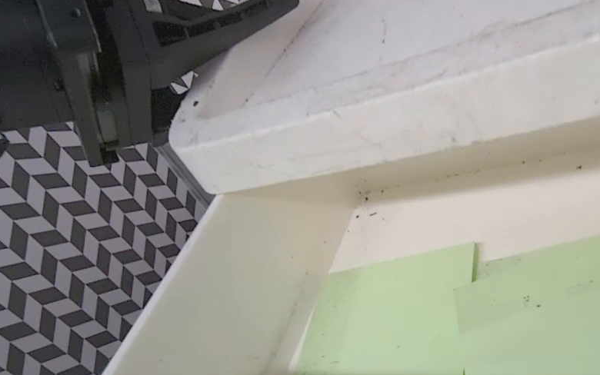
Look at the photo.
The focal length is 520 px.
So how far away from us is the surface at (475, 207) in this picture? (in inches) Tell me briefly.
Looking through the camera, the surface at (475, 207) is about 8.9 inches away.
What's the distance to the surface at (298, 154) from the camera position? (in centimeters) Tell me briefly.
The depth of the surface at (298, 154) is 18.4 centimeters.
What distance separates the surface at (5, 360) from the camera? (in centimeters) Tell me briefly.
The surface at (5, 360) sits 61.1 centimeters from the camera.
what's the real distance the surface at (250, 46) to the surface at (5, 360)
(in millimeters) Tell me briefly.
As the crow flies, the surface at (250, 46) to the surface at (5, 360) is 530 millimeters.
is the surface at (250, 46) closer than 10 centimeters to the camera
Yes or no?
no
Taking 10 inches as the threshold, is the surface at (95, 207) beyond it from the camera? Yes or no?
yes
